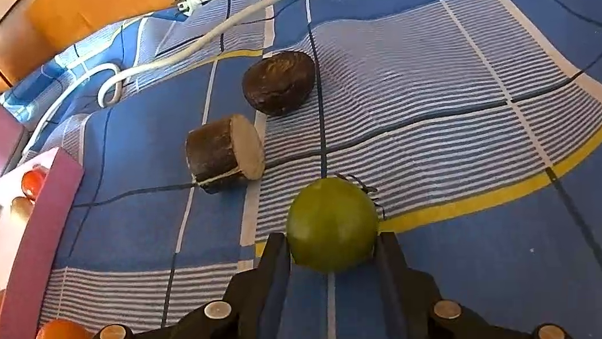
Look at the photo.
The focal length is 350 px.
| estimated depth of the dark round fruit seen at (279, 83) | 0.187 meters |
| 3D distance between the dark round fruit seen at (279, 83) and the tomato seen at (34, 178) | 0.227 meters |
| gripper opening for the dark round fruit seen at (279, 83) | 0.041 meters |
| closer: the tomato seen at (34, 178) or the green fruit seen at (330, 218) | the green fruit |
| the green fruit seen at (330, 218) span across | 0.030 meters |
